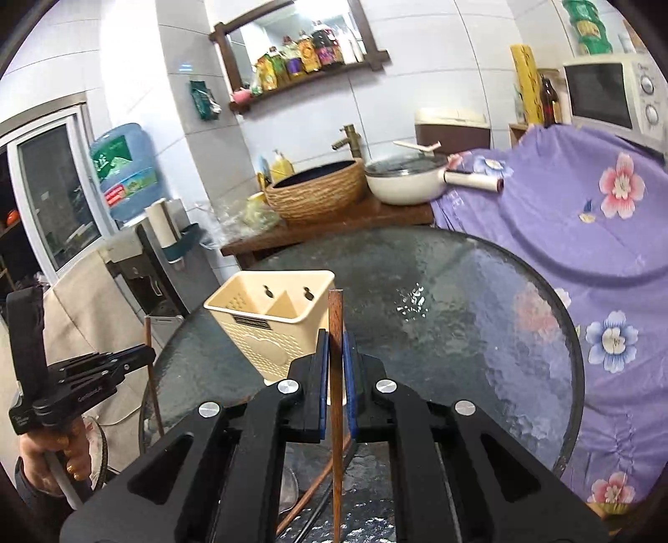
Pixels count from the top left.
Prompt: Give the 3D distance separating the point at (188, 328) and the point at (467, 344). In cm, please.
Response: 58 cm

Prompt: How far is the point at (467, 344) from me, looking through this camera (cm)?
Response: 30 cm

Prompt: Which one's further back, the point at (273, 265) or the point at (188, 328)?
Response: the point at (273, 265)

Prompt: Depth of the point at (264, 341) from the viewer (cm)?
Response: 25 cm

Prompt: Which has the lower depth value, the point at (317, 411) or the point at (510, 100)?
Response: the point at (317, 411)

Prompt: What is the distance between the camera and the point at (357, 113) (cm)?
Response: 99 cm

